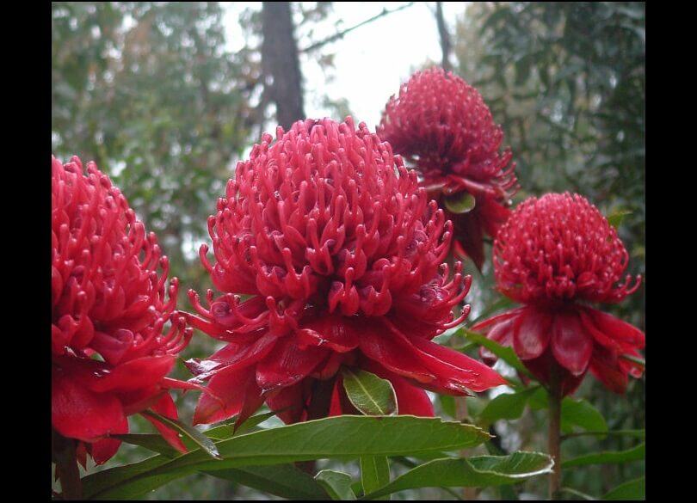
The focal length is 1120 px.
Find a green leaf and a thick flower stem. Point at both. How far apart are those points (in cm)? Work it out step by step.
Green leaf: at (292, 450), depth ≈ 38.1 cm
Thick flower stem: at (554, 430), depth ≈ 59.6 cm
Offset across the image ≈ 13.1 cm
Depth offset = 59.6 − 38.1 = 21.5 cm
Straight-line distance = √(offset across the image² + depth offset²) = √(13.1² + 21.5²) = 25.2 cm
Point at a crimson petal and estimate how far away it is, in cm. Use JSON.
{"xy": [456, 367], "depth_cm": 43.8}
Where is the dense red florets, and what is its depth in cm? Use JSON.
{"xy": [327, 275], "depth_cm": 44.2}
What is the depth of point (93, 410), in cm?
37.3
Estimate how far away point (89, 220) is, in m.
0.38
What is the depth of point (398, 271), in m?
0.43
